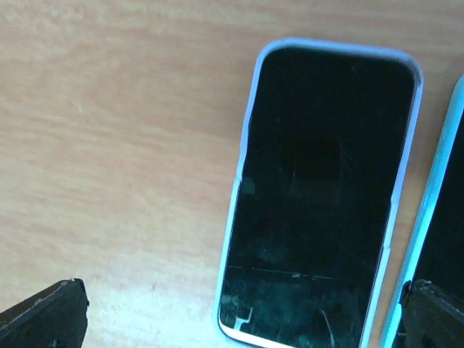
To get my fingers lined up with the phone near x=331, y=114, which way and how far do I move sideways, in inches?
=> 1.6 inches right
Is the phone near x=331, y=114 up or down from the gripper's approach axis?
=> Up
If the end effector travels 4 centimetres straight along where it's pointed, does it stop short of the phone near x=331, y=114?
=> Yes
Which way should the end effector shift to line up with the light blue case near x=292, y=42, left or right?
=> Right
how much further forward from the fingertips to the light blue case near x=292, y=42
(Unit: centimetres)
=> 9.9 centimetres
